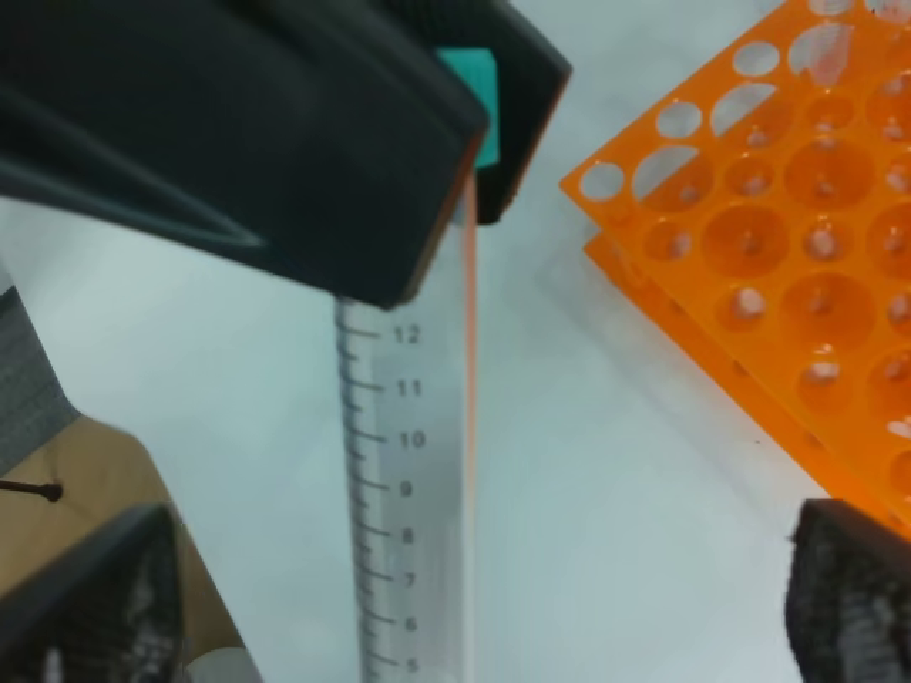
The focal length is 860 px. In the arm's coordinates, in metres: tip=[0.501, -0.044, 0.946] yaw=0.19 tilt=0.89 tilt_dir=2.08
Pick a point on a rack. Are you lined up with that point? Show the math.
Rack: pixel (769, 187)
Spot straight below the gripper: (667, 669)
Gap right in the picture ≈ 0.057 m
Gap up in the picture ≈ 0.150 m
Picture right, in the arm's axes = (cos(yaw), sin(yaw)) = (cos(0.19), sin(0.19)) = (0.982, 0.189)
Picture up, in the arm's axes = (-sin(yaw), cos(yaw)) = (-0.189, 0.982)
Move = gap right · picture right + gap up · picture up = 0.057 · (0.982, 0.189) + 0.150 · (-0.189, 0.982) = (0.028, 0.158) m
Goal = tip + move = (0.501, -0.044) + (0.028, 0.158) = (0.529, 0.114) m
Length of the move = √(0.028² + 0.158²) = 0.160 m
Lined up (within 0.02 m)? 0.160 ≥ 0.02, so no
